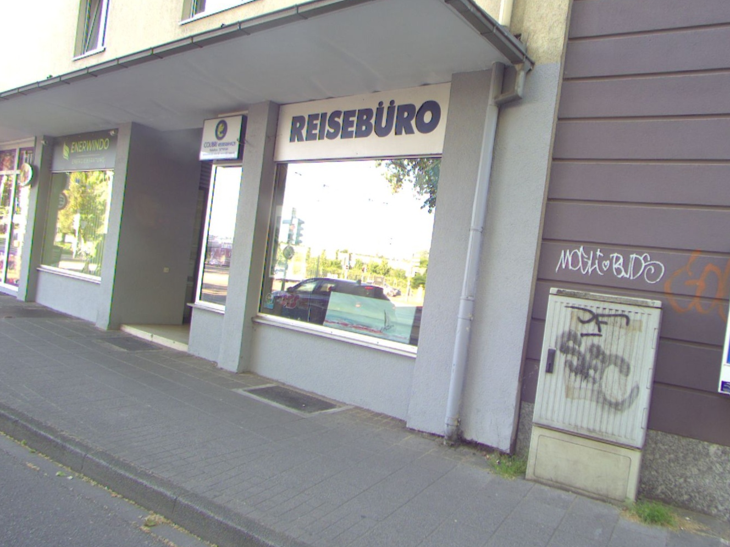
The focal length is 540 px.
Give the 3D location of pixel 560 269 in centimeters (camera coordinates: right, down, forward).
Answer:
(156, -3, 420)

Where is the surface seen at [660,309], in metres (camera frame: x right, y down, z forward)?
(1.99, 0.23, 3.49)

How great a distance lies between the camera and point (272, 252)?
677 centimetres

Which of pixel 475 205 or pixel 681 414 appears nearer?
pixel 681 414

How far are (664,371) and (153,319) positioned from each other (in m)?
8.01

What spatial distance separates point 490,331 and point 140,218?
6704mm

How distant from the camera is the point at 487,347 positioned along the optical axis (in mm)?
4387

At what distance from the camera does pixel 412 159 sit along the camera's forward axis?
533 centimetres

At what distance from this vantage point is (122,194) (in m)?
8.91

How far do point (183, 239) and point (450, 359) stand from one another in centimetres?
644

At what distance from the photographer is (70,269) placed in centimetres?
1167

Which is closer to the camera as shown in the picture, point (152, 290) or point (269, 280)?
point (269, 280)

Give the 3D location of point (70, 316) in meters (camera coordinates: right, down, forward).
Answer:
(-5.21, 0.75, 10.18)

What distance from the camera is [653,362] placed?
11.3 feet

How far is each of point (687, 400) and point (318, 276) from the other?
20.8 ft

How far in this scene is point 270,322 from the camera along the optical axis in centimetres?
649

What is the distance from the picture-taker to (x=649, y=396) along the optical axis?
345 centimetres

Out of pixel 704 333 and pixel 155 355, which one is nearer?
pixel 704 333

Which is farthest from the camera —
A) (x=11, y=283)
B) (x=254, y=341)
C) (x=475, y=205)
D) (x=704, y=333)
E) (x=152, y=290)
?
(x=11, y=283)

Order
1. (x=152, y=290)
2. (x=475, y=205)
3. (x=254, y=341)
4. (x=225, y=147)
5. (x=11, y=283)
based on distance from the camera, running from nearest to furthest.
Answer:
(x=475, y=205) < (x=254, y=341) < (x=225, y=147) < (x=152, y=290) < (x=11, y=283)

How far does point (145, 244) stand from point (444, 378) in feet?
20.7

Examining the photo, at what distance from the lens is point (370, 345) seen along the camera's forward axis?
5434 mm

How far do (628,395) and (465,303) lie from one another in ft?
4.72
